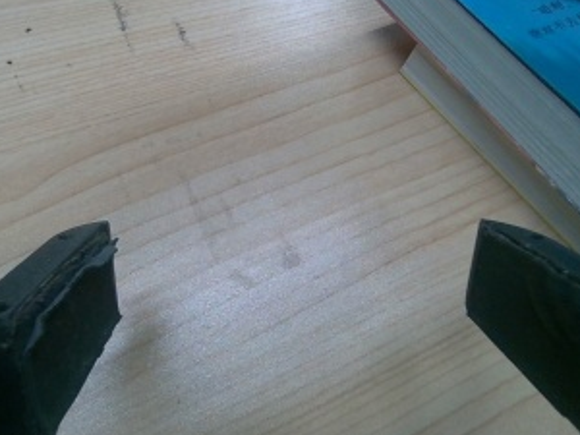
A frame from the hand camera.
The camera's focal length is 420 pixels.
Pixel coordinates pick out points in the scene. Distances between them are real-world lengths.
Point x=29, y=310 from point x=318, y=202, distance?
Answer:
Approximately 96 millimetres.
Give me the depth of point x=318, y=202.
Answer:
Approximately 140 millimetres.
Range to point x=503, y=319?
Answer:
Approximately 88 millimetres.
